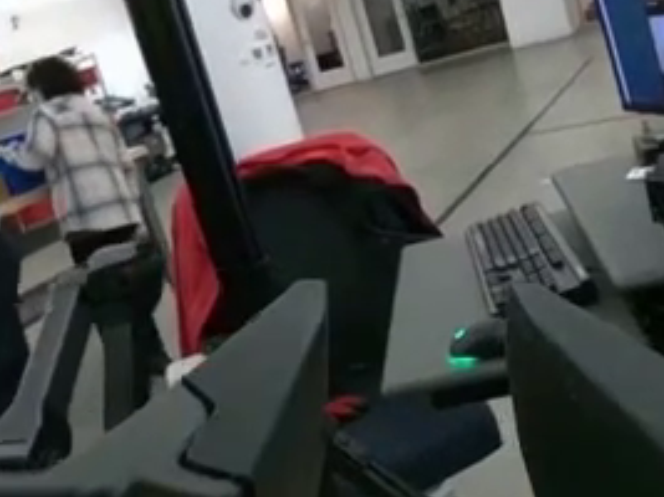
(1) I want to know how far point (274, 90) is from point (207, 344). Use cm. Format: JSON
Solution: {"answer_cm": 325}
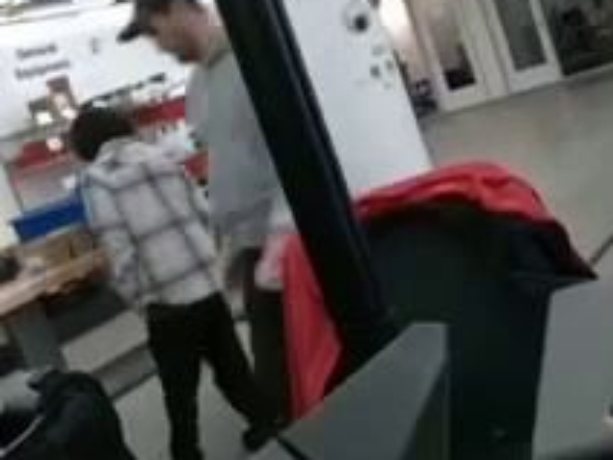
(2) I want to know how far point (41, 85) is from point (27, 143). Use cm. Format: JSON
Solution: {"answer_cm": 36}
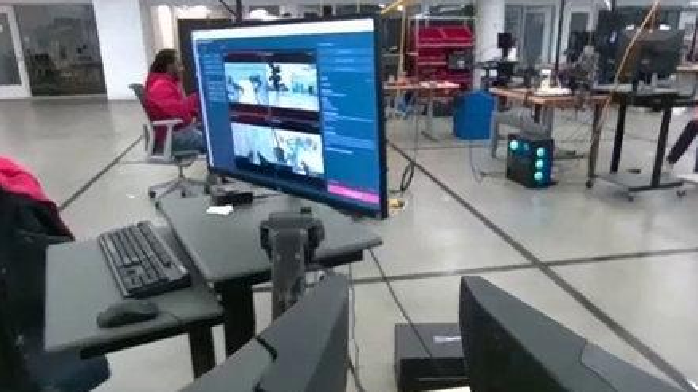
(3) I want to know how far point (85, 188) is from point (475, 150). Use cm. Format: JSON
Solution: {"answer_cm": 441}
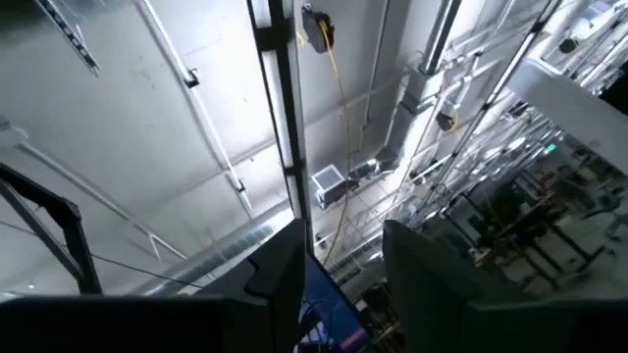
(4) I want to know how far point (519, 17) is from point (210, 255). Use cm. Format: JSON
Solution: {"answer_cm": 539}
